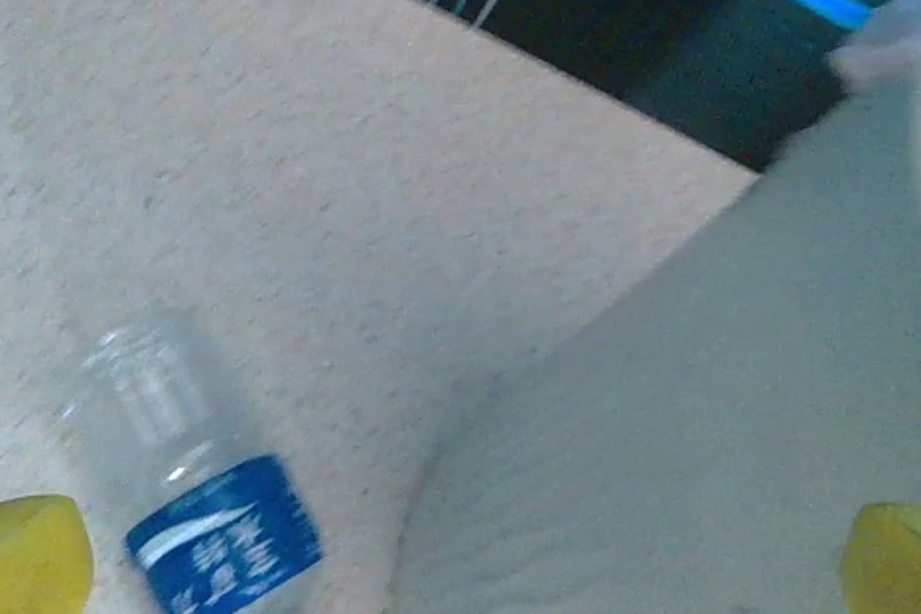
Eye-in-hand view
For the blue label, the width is 60 mm.
